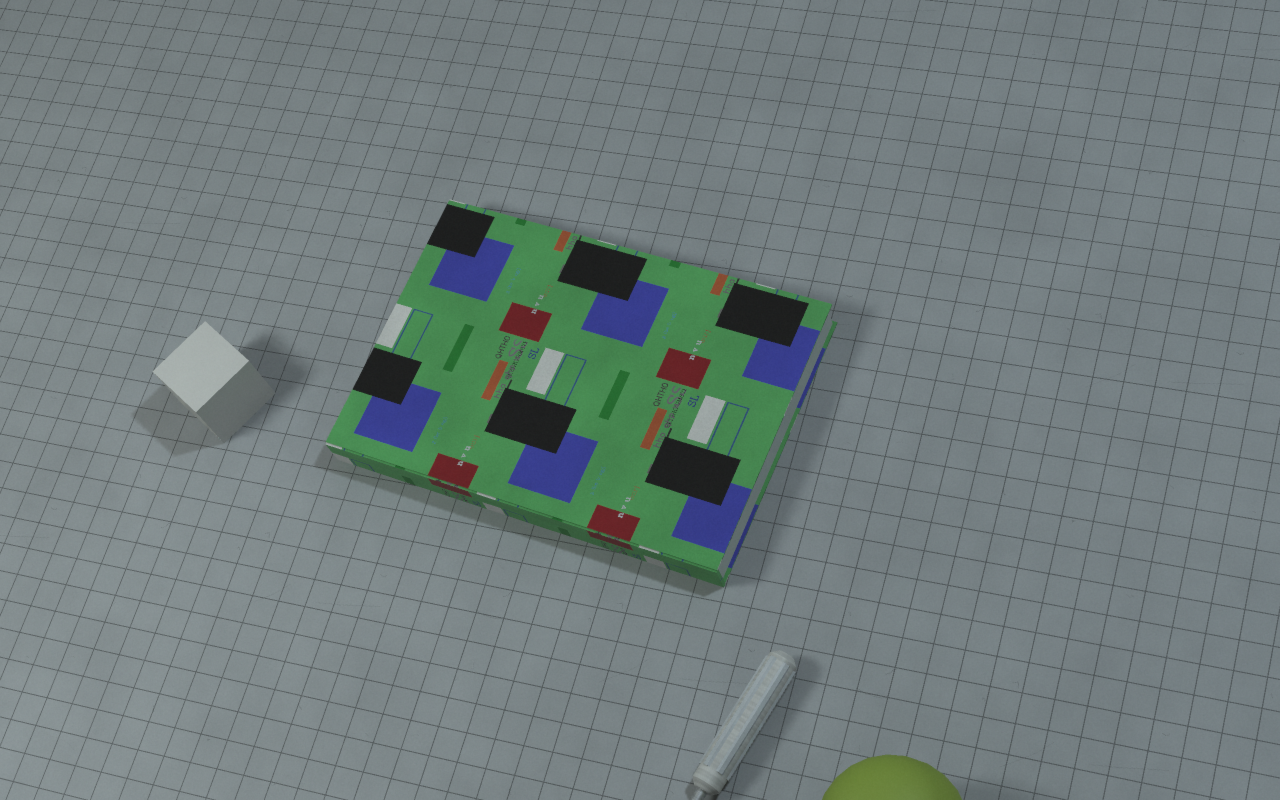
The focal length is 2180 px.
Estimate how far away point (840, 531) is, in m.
1.054
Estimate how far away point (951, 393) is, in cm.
107.4
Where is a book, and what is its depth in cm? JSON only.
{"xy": [586, 388], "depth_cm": 109.7}
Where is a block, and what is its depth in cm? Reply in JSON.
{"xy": [214, 382], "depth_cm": 112.6}
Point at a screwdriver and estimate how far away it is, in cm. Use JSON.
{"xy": [743, 724], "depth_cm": 100.6}
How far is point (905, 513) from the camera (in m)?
1.051
